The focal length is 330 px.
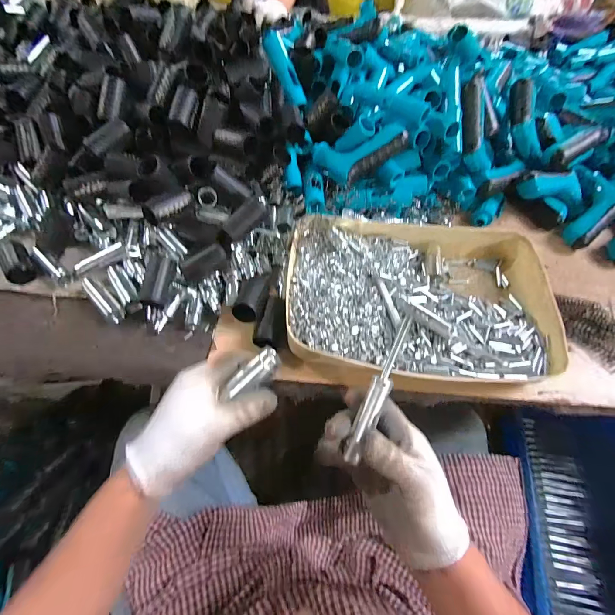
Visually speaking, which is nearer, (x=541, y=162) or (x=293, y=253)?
(x=293, y=253)

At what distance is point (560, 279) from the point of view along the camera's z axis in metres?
0.499

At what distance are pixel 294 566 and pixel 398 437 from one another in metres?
0.219

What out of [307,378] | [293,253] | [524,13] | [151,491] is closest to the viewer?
[151,491]

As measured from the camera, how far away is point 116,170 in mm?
445

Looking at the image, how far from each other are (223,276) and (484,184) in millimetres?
438

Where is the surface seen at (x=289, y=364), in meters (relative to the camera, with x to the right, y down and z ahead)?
(-0.022, 0.069, 0.394)

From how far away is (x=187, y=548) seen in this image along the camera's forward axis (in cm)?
39.7

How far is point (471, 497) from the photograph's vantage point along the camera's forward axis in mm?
451

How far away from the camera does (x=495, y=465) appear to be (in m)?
0.475

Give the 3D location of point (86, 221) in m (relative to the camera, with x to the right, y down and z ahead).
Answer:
(-0.321, -0.124, 0.474)

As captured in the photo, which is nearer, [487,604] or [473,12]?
[487,604]

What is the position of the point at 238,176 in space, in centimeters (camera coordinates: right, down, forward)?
(-9.8, -18.6, 46.4)

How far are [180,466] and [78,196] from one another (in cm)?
40.6

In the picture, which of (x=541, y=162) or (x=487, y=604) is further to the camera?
(x=541, y=162)

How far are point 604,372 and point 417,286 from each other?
0.844ft

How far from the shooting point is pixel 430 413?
552 millimetres

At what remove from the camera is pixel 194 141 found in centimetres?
47.6

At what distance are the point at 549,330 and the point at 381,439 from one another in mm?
281

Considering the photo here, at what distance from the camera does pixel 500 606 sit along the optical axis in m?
0.250

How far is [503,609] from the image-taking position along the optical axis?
9.83 inches

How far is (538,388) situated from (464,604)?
249 mm

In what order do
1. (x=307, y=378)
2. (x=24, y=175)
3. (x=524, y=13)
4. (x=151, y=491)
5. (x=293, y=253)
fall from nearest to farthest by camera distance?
(x=151, y=491) → (x=307, y=378) → (x=293, y=253) → (x=24, y=175) → (x=524, y=13)
